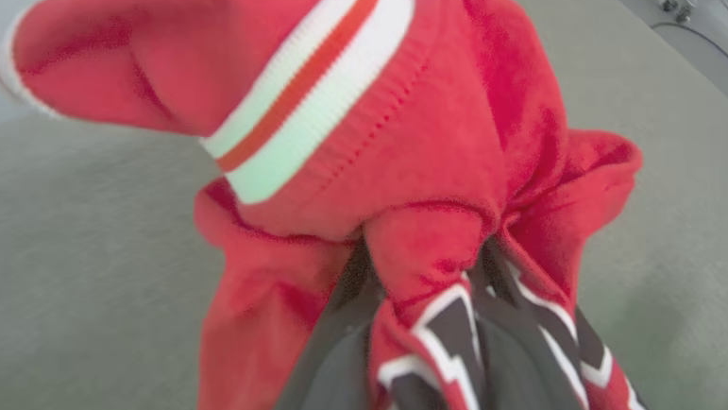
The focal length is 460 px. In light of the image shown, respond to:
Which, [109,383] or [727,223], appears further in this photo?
[727,223]

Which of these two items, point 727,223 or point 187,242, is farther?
point 727,223

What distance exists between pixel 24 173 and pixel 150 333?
0.395ft

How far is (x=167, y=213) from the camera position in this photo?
27.7 centimetres

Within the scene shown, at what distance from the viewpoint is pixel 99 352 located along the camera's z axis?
0.233 meters

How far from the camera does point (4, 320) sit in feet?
0.767

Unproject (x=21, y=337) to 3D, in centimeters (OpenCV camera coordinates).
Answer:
(-15.5, 6.0, 23.1)

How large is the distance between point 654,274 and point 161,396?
13.44 inches

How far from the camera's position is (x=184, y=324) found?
0.246 m

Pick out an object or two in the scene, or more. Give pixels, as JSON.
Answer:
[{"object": "garment", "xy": [434, 109]}]

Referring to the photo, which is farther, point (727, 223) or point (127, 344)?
point (727, 223)

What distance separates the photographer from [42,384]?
0.222 m

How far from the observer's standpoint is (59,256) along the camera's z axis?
25.4cm

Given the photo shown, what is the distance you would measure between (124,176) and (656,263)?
0.382m

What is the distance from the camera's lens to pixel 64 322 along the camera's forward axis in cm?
23.7

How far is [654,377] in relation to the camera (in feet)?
0.971

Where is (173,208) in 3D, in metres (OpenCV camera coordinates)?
(-0.107, 0.002, 0.280)

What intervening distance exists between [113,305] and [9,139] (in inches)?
4.88
